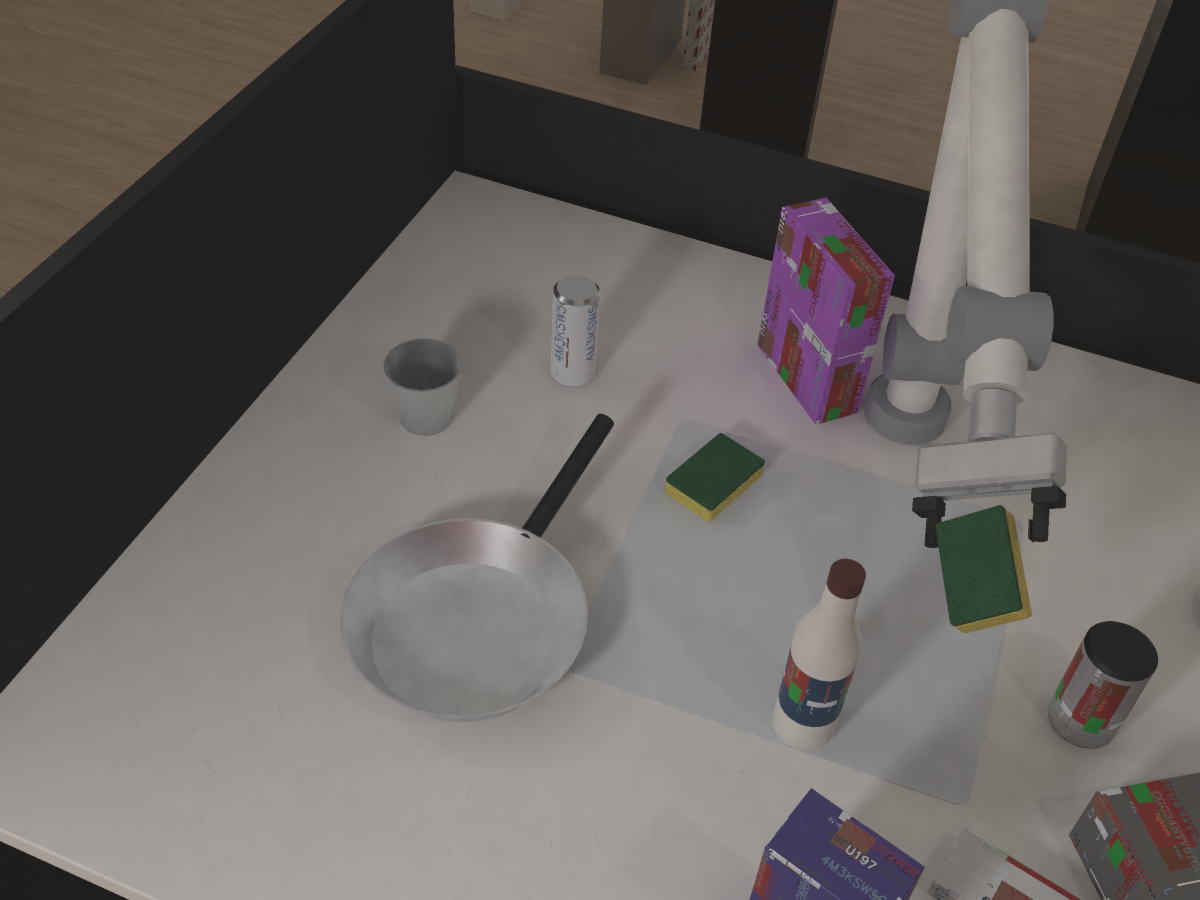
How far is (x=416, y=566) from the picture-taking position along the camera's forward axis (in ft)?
4.485

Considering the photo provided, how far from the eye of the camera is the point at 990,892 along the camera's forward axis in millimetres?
1138

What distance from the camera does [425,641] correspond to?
1.314 meters

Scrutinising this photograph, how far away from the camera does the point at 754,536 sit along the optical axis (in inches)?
56.39

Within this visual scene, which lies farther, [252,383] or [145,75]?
[145,75]

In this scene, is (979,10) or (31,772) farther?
(979,10)

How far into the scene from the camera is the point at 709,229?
5.964ft

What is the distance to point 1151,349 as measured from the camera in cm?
167.6

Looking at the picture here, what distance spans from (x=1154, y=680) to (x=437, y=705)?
2.342 ft

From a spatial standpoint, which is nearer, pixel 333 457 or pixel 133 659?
pixel 133 659

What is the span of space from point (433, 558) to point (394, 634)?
0.315 ft

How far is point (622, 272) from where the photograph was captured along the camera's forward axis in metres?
1.736

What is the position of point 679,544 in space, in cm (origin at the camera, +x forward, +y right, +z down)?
(141.9, 8.5, 10.1)

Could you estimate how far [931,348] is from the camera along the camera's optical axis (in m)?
1.460

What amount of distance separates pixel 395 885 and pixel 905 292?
1032mm

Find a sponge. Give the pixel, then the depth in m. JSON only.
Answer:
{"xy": [983, 570], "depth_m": 1.158}

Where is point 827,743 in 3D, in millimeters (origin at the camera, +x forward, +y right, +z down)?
(1259, 216, 279)

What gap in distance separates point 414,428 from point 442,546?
0.187 meters
